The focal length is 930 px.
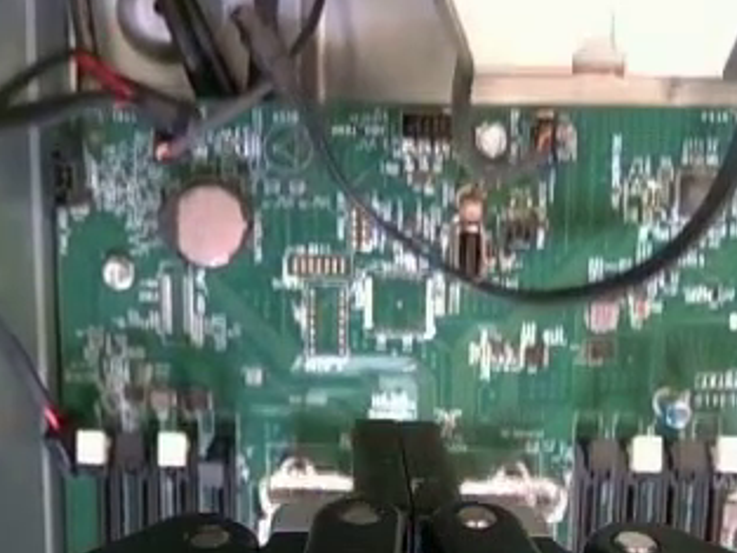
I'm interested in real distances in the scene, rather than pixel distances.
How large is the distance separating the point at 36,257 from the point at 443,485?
144 mm

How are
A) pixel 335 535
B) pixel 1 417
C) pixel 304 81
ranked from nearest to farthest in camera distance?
pixel 335 535
pixel 1 417
pixel 304 81

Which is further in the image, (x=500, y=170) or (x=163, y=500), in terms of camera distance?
(x=163, y=500)

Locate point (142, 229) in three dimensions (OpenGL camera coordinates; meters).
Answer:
(-0.059, 0.012, -0.239)

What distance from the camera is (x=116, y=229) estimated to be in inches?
9.40

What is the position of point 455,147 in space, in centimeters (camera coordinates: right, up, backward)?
(2.2, 3.3, -23.2)

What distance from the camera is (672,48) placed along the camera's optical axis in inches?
5.73

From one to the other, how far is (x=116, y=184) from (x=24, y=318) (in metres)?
0.041

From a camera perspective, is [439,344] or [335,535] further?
[439,344]

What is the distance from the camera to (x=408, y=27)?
24.0 cm

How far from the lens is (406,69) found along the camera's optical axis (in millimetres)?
242

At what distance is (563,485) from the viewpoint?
25.1 cm

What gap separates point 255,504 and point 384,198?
90mm

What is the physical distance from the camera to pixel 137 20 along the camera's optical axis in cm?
24.2

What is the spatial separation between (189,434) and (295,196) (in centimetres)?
7.0

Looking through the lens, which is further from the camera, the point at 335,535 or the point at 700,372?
the point at 700,372

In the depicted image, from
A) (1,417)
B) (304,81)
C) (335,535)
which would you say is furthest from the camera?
(304,81)

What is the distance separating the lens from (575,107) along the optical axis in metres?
0.230

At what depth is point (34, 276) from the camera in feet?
0.762

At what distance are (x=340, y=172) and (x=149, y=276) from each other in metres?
0.058

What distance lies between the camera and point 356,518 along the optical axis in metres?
0.112

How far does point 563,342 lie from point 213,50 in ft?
0.387

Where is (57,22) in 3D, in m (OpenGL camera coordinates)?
(-0.081, 0.066, -0.232)
